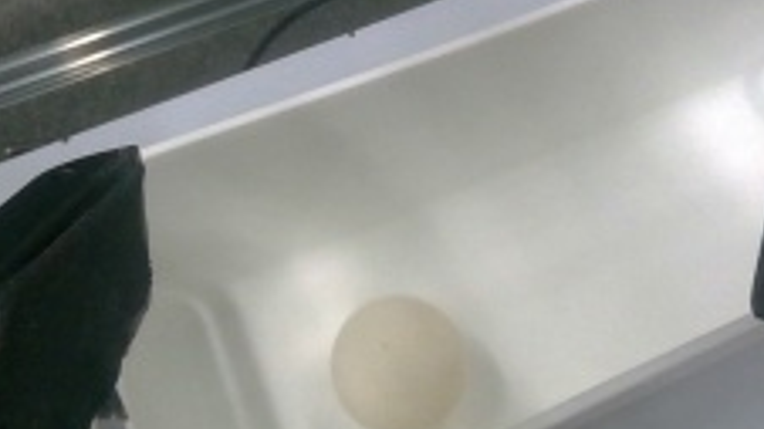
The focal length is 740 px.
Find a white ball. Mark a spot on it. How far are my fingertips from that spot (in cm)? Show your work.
Where the fingertips would meet: pixel (435, 190), depth ≈ 11.2 cm
White ball: pixel (397, 363), depth ≈ 22.0 cm
Ahead = object depth − fingertip depth = 22.0 − 11.2 = 10.8 cm
Right of the fingertips ≈ -0.3 cm
Down from the fingertips ≈ 5.8 cm
Distance = √(ahead² + right² + down²) = √(10.8² + (-0.3)² + 5.8²) = 12.3 cm
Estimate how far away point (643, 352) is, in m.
0.240
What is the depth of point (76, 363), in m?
0.074
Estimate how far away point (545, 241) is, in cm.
26.2
